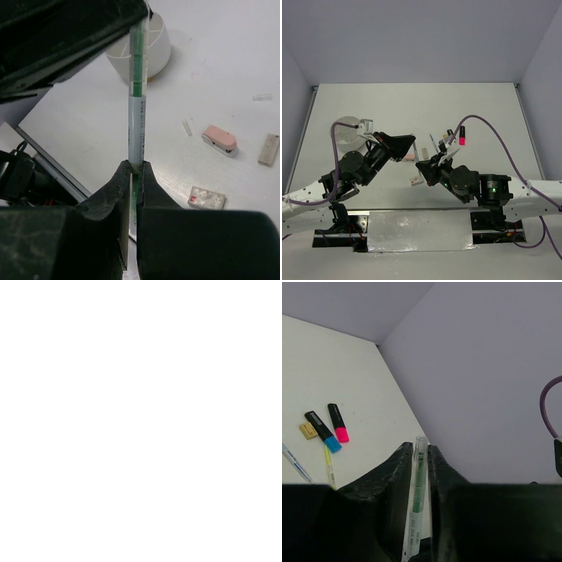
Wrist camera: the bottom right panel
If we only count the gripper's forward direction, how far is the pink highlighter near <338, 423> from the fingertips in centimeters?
Close to 25.7cm.
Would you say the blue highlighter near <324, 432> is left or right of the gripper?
From what I can see, left.
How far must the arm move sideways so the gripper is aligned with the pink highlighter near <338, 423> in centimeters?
I'd say 20.6cm to the left.
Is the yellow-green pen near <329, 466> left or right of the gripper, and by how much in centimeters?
Looks like 19.8cm to the left.
